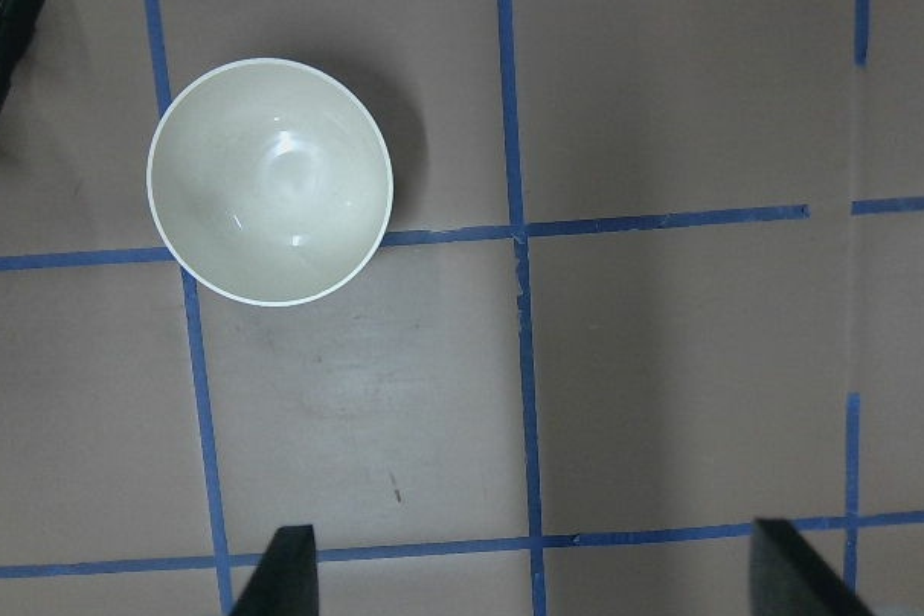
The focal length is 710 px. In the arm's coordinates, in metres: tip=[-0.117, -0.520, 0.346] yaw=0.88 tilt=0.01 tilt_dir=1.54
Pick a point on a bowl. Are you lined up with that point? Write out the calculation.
Bowl: pixel (272, 166)
Spot straight below the gripper: (490, 310)
Gap right in the picture ≈ -0.151 m
Gap up in the picture ≈ 0.106 m
Picture right, in the arm's axes = (cos(yaw), sin(yaw)) = (cos(0.88), sin(0.88)) = (0.637, 0.771)
Picture up, in the arm's axes = (-sin(yaw), cos(yaw)) = (-0.771, 0.637)
Move = gap right × picture right + gap up × picture up = -0.151 × (0.637, 0.771) + 0.106 × (-0.771, 0.637) = (-0.178, -0.049) m
Target = tip + move = (-0.117, -0.520) + (-0.178, -0.049) = (-0.295, -0.569) m
Length of the move = √((-0.178)² + (-0.049)²) = 0.185 m
Lined up (within 0.02 m)? 0.185 ≥ 0.02, so no
